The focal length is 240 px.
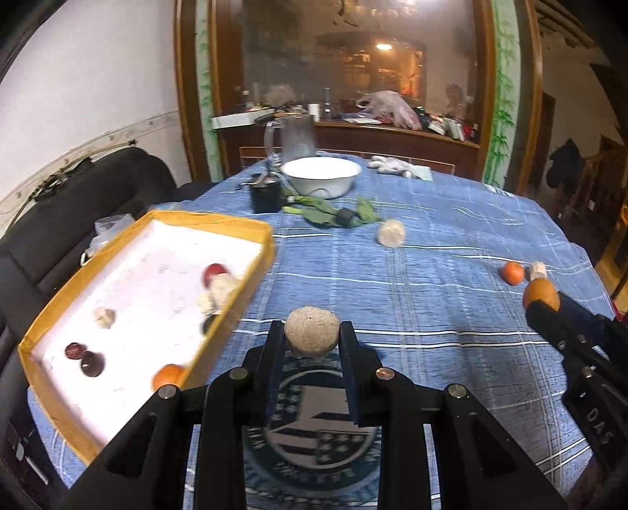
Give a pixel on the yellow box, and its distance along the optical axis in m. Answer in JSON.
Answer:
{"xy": [231, 310], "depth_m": 0.202}

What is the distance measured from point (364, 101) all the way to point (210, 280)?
1032 millimetres

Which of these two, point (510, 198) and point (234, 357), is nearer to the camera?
point (234, 357)

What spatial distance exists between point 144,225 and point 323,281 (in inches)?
11.56

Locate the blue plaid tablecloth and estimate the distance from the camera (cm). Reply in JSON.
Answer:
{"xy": [431, 275], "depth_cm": 27.5}

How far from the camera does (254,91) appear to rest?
1.018 m

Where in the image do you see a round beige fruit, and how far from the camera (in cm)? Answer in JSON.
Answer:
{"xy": [312, 332], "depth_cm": 11.1}

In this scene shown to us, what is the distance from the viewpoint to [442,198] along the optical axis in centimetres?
45.1

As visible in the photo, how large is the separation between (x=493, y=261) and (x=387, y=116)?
32.08 inches

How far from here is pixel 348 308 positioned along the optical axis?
242 mm

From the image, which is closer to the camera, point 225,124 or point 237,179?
point 237,179

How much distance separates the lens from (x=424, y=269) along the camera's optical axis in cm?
28.2

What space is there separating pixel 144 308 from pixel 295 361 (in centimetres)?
18.4

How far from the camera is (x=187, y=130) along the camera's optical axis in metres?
1.057

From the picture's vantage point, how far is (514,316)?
0.214 m

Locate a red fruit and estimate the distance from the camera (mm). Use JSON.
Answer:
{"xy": [215, 273], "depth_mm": 242}

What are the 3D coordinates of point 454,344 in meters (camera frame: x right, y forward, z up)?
(0.140, 0.198, -0.077)

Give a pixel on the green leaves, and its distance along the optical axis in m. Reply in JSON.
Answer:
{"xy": [314, 212], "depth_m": 0.369}

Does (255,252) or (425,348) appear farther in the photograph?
(255,252)

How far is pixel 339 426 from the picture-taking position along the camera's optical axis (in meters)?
0.150

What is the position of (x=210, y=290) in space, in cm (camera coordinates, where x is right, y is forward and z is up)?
(-10.2, 23.0, -2.5)

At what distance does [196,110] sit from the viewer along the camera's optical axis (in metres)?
1.048
